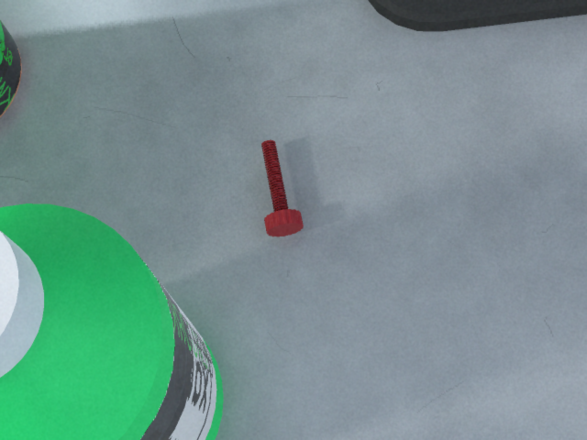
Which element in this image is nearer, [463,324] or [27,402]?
[27,402]

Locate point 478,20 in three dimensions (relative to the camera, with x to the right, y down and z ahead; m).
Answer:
(0.063, -0.068, 0.304)

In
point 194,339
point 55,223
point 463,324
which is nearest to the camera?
point 55,223

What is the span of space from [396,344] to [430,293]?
2.0 centimetres

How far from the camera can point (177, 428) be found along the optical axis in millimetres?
217

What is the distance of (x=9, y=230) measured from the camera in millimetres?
177

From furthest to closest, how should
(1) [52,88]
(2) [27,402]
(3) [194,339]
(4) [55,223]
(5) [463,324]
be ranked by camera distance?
(1) [52,88] → (5) [463,324] → (3) [194,339] → (4) [55,223] → (2) [27,402]

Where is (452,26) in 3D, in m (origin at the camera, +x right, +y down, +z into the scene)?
(0.055, -0.067, 0.306)

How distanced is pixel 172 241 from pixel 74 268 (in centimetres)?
11.6

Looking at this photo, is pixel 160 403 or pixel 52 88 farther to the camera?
pixel 52 88

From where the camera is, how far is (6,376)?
161 mm

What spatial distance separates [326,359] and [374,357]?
0.59 inches

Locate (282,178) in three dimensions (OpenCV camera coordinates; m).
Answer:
(-0.004, -0.014, 0.290)

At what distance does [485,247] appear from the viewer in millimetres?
284

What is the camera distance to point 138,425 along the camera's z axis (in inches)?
7.30

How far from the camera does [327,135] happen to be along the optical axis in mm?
300

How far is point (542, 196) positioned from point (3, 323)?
193mm

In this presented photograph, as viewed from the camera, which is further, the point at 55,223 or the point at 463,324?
the point at 463,324

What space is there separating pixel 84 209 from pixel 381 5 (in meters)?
0.12

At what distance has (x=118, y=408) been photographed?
17.8 centimetres

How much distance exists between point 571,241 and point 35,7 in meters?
0.21

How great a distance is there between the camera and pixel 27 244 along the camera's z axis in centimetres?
17.3

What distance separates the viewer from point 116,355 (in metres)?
0.18
